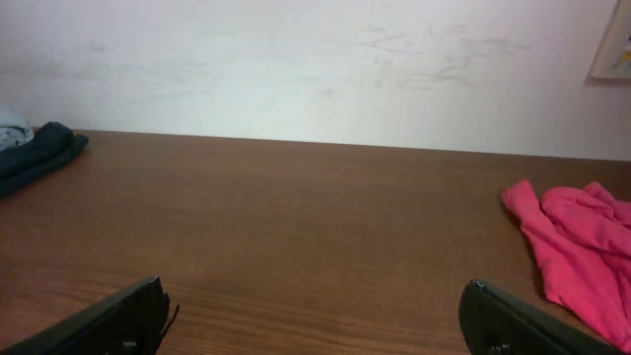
Query: How far forward along the gripper's axis does the coral cloth seen at (577, 228) sit relative to the gripper's fingertips?
Result: 9.3 inches
Query: In this picture, the coral cloth seen at (577, 228) is left of the gripper or right?
Result: right
